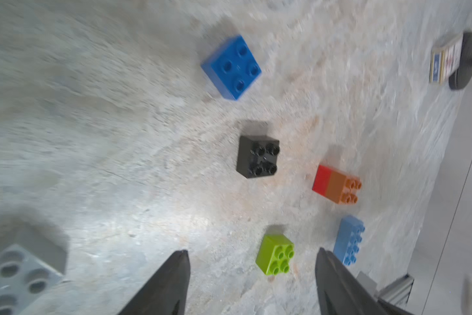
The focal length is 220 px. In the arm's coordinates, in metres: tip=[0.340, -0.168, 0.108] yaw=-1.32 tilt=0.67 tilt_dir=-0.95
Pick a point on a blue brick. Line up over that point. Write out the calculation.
Blue brick: pixel (232, 67)
Where the gripper would land: (183, 181)
Gap right in the image ≈ 0.035 m
Gap up in the image ≈ 0.079 m
Image right, in the arm's axes = (cos(yaw), sin(yaw)) = (cos(-1.32), sin(-1.32)) = (0.248, -0.969)
Image up, in the arm's axes = (-sin(yaw), cos(yaw)) = (0.969, 0.248)
Move = gap right × image right + gap up × image up = 0.035 × (0.248, -0.969) + 0.079 × (0.969, 0.248) = (0.085, -0.014) m
New position = tip + move = (0.340, -0.168) + (0.085, -0.014) = (0.425, -0.182) m
Length of the move = √(0.085² + (-0.014)²) = 0.086 m
Already lined up (within 0.02 m)? 0.086 ≥ 0.02, so no
